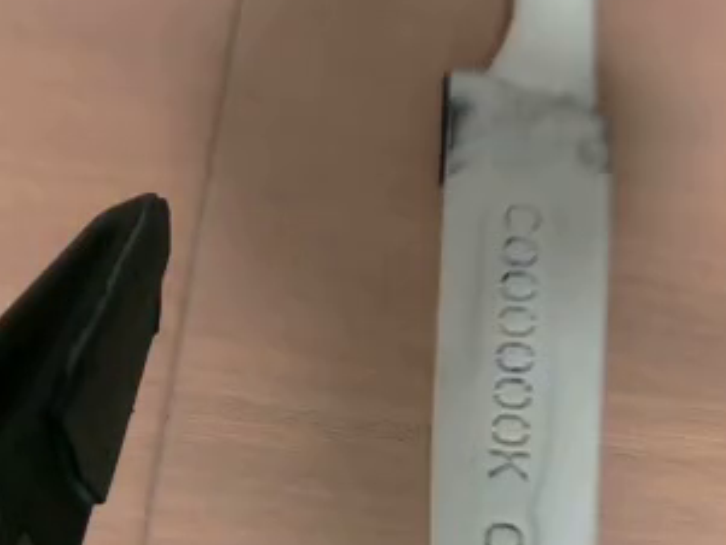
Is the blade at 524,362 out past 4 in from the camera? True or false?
true
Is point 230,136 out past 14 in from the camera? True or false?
false
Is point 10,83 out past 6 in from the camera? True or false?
true
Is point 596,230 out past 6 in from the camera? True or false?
true
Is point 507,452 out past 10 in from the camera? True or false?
false
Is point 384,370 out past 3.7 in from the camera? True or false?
true
